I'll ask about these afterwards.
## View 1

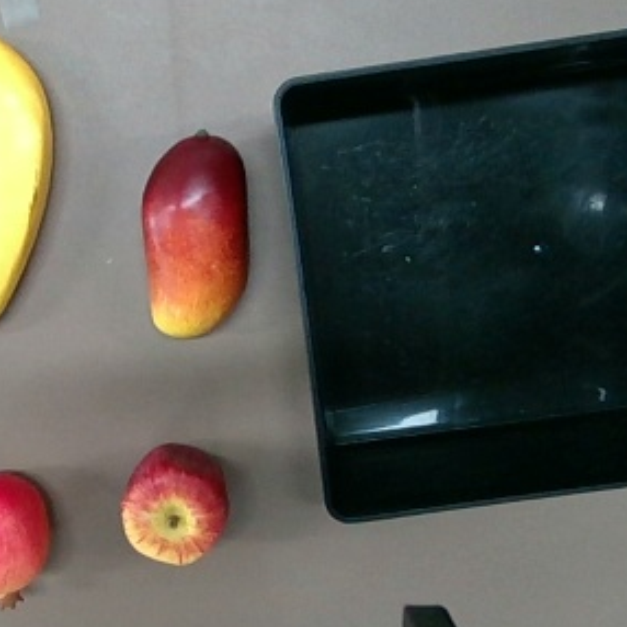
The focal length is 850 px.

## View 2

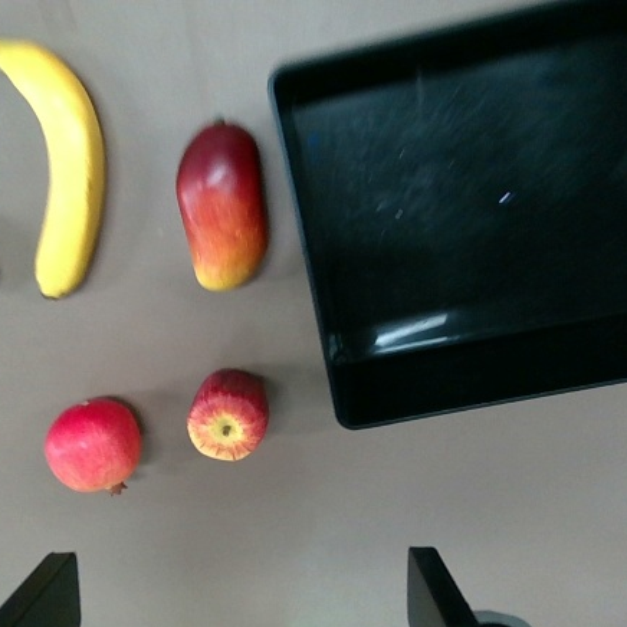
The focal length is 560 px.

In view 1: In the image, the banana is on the left.
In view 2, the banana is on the left.
